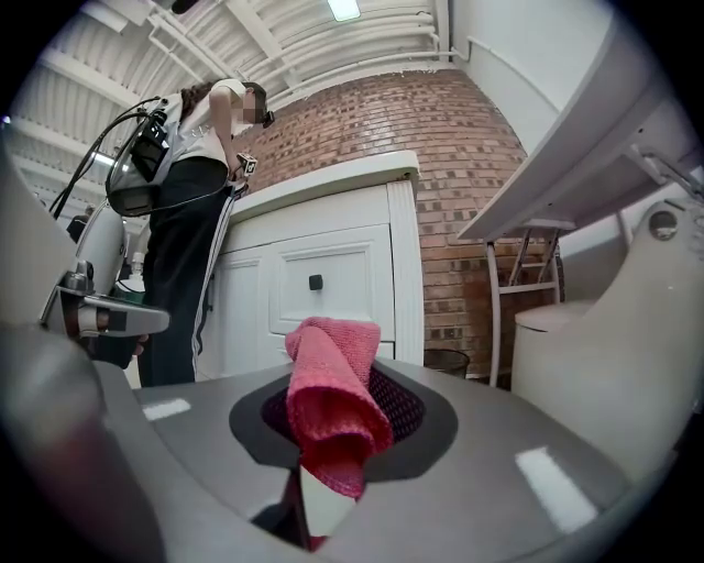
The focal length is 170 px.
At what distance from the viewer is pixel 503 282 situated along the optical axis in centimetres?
59.8

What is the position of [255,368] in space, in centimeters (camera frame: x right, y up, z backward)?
(-25.9, -24.6, -38.1)

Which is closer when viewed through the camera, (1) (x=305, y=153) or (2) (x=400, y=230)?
(2) (x=400, y=230)

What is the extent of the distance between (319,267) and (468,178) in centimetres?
90.9

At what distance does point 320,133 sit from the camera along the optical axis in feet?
3.328

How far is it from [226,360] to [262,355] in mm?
184

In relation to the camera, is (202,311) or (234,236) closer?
(202,311)

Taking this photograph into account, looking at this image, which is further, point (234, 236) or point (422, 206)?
point (422, 206)

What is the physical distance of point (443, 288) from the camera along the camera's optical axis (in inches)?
27.32

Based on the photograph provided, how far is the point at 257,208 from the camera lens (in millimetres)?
404

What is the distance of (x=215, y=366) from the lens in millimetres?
437

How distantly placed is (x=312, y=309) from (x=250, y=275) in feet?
0.729

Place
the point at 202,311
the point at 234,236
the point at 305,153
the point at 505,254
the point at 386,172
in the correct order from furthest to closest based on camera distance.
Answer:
the point at 305,153 → the point at 505,254 → the point at 234,236 → the point at 202,311 → the point at 386,172

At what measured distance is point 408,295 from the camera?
290 millimetres

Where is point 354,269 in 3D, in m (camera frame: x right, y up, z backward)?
(0.006, 0.017, -0.330)

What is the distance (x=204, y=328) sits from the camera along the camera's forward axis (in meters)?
0.477

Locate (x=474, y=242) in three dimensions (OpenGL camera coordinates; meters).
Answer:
(0.576, 0.168, -0.666)

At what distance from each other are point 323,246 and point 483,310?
29.08 inches

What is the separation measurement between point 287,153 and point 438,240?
1.279 metres

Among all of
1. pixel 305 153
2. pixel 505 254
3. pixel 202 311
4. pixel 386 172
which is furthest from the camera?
pixel 305 153

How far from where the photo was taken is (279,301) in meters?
0.374

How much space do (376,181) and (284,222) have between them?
0.810 feet

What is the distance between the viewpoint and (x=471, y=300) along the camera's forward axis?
2.129 ft
